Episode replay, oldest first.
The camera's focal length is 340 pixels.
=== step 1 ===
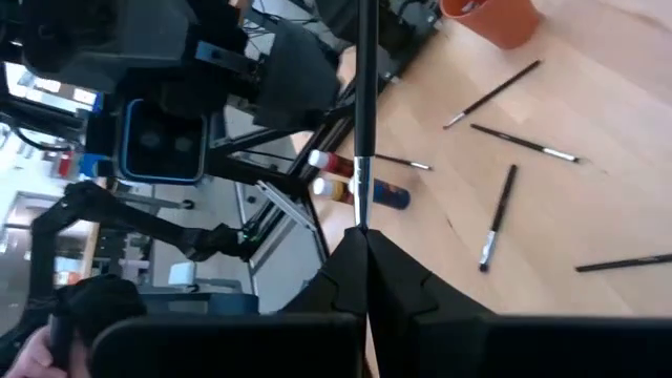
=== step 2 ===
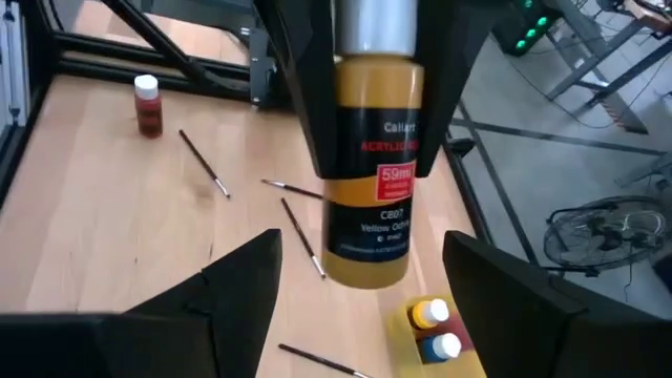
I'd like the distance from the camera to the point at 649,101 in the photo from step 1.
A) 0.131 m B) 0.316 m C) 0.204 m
B
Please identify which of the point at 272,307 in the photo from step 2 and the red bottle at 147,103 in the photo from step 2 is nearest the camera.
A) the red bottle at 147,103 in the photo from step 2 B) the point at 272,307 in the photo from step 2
B
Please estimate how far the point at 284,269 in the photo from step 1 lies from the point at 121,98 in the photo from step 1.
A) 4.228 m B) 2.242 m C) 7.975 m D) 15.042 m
B
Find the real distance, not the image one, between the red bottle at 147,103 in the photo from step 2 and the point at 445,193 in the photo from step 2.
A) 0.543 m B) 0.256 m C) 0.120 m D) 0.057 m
A
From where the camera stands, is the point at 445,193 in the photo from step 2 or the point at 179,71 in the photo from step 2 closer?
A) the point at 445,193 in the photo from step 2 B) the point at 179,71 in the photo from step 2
B
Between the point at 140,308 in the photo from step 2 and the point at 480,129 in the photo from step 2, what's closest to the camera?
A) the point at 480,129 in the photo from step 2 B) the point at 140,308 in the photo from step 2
B
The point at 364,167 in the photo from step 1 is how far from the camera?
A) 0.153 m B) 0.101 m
B
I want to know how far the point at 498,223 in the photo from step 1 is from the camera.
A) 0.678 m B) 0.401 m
B
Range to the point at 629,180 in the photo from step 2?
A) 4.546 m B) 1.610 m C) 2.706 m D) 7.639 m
C
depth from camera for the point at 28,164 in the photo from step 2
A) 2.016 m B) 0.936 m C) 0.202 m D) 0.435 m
D
